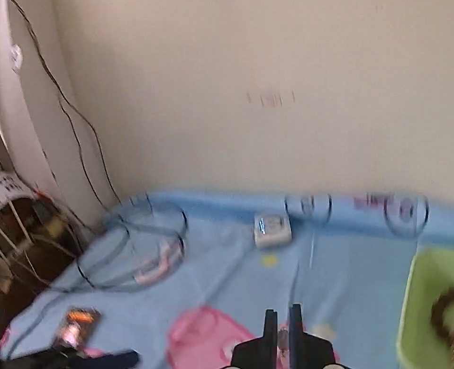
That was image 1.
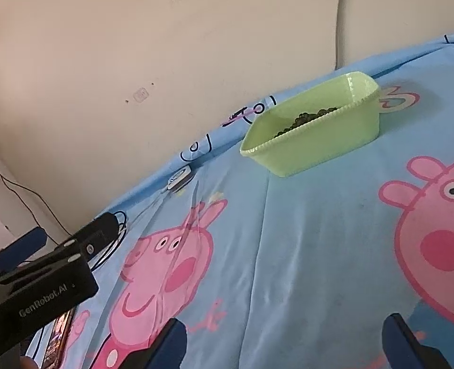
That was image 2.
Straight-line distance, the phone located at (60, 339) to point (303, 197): 46 cm.
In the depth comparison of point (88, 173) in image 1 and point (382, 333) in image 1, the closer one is point (382, 333) in image 1.
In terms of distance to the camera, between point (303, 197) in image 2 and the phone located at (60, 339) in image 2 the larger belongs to the phone located at (60, 339) in image 2.
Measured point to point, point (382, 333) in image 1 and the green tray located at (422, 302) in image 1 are 6 cm apart.
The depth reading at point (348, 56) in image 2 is 48 cm.
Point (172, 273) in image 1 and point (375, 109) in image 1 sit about 40 cm from each other.
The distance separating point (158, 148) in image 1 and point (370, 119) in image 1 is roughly 44 cm.
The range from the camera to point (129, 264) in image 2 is 44 cm.
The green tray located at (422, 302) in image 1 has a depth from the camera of 25 cm.
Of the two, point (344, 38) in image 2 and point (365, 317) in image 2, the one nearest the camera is point (365, 317) in image 2.
